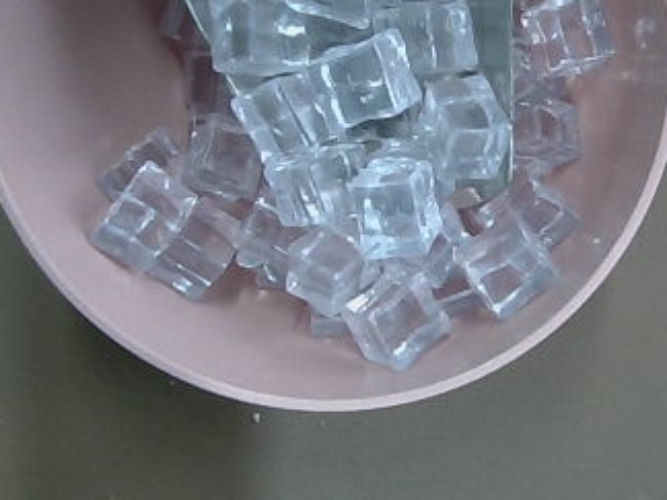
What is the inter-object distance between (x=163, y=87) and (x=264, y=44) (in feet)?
0.266

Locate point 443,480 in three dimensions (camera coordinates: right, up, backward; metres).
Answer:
(0.043, -0.091, -0.374)

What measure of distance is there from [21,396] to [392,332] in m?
0.169

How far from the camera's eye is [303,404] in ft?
0.908

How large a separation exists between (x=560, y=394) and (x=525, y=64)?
13.5 cm

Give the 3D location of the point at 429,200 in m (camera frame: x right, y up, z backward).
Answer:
(0.028, 0.015, -0.279)

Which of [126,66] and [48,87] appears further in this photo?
[126,66]

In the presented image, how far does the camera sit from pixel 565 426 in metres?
0.368

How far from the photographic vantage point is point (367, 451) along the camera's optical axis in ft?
1.233

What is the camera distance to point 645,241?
35.7 centimetres

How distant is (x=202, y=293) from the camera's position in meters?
0.316

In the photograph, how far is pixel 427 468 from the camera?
0.374 metres

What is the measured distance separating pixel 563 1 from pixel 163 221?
0.146 metres

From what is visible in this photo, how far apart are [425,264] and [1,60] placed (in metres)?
0.134

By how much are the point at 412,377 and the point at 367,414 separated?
9.5cm

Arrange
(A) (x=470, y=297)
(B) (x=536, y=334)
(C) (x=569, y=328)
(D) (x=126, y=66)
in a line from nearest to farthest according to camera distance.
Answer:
(B) (x=536, y=334)
(A) (x=470, y=297)
(D) (x=126, y=66)
(C) (x=569, y=328)

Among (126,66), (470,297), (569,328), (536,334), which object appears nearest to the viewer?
(536,334)

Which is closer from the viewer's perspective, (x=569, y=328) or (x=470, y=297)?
(x=470, y=297)

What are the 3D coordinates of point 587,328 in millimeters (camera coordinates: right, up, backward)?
(99, -31, -363)

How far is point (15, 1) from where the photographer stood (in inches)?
11.22

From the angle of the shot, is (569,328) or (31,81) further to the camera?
(569,328)

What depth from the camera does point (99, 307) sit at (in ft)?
0.925

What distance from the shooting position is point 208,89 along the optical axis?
0.339 m
